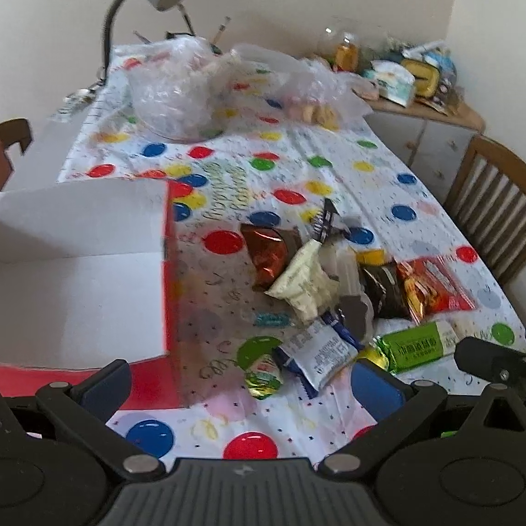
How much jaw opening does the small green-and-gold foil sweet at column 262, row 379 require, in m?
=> Just about 0.036m.
